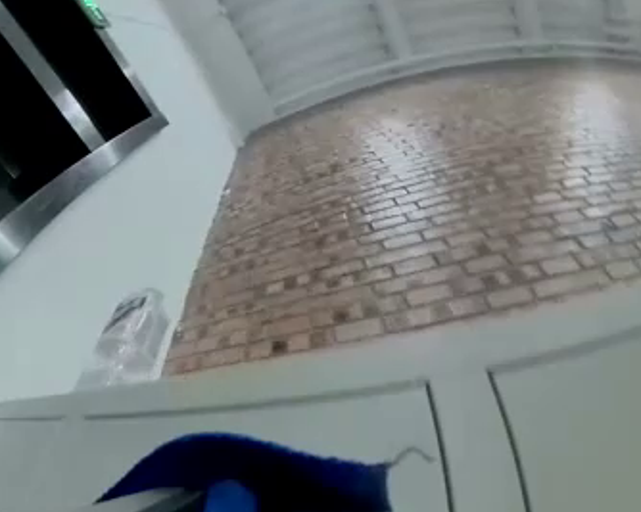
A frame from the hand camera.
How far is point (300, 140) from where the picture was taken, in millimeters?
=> Around 2208 mm
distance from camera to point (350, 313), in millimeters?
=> Around 747 mm
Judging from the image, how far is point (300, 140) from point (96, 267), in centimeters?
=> Around 186.1 cm
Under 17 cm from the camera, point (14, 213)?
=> No
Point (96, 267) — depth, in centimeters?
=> Around 60.9 cm
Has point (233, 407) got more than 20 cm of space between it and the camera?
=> No
